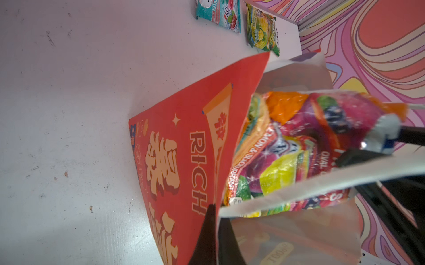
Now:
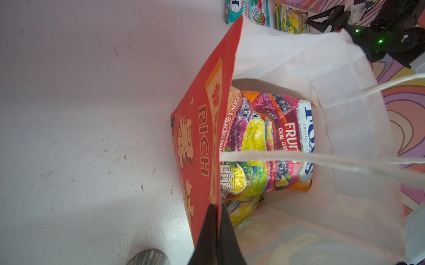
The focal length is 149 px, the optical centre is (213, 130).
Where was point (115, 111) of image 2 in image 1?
[50, 117]
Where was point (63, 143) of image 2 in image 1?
out of view
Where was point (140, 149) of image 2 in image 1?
[87, 163]
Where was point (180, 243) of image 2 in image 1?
[141, 264]
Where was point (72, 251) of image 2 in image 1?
out of view
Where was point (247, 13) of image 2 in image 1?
[218, 10]
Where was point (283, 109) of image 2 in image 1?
moved
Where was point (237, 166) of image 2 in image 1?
moved
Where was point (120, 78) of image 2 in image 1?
[56, 74]
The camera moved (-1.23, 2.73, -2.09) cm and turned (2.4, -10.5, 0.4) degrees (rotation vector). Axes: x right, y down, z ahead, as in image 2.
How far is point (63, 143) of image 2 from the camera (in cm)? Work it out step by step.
In image 1: out of view, so can't triangulate
Depth ≈ 25.5 cm
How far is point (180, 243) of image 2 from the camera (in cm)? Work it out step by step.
In image 1: (141, 264)
Lens distortion: small, but non-square pixels can throw off triangulation
Depth ≈ 30.1 cm
